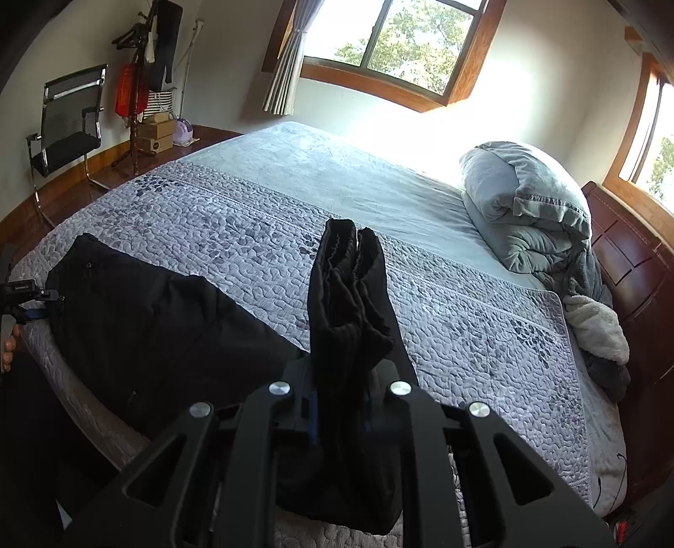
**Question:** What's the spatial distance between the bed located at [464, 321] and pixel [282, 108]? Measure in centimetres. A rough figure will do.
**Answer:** 202

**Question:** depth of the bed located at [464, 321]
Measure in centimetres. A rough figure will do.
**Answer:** 55

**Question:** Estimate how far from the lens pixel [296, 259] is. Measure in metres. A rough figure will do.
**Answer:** 0.56

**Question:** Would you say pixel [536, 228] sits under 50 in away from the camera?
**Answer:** yes

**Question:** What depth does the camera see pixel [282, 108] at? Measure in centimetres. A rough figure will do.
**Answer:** 174

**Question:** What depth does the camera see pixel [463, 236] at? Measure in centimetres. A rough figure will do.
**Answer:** 93

